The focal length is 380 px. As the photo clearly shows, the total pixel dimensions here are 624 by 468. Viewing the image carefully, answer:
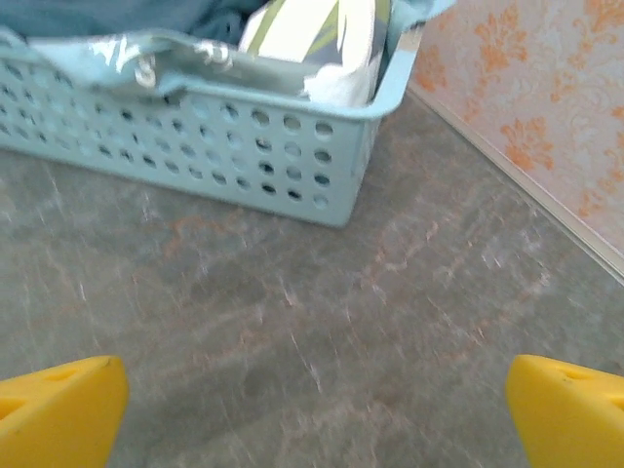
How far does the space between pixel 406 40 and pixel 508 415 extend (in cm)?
18.4

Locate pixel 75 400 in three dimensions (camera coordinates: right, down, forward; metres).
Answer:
(-0.048, 0.034, 0.075)

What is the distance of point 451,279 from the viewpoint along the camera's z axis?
20.5 cm

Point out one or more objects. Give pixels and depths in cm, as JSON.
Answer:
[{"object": "white cloth", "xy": [312, 34], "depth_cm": 17.7}, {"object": "basket", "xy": [214, 146], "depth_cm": 19.4}]

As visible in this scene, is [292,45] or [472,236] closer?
[292,45]

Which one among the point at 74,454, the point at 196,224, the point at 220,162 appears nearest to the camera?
the point at 74,454

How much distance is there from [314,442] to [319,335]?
46 mm

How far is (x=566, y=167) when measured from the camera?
299 mm

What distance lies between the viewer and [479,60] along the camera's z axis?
1.134ft

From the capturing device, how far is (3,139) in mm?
246

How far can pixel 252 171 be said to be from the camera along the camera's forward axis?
0.20 metres

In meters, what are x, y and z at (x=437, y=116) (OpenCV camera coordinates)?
(0.097, -0.091, 0.302)

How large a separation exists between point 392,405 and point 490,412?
0.139ft

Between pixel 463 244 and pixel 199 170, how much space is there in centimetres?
15.7

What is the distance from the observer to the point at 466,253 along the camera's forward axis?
0.22m

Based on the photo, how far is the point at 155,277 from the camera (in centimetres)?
19.9

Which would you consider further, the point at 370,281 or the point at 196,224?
the point at 196,224

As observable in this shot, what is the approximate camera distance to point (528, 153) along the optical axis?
327 mm
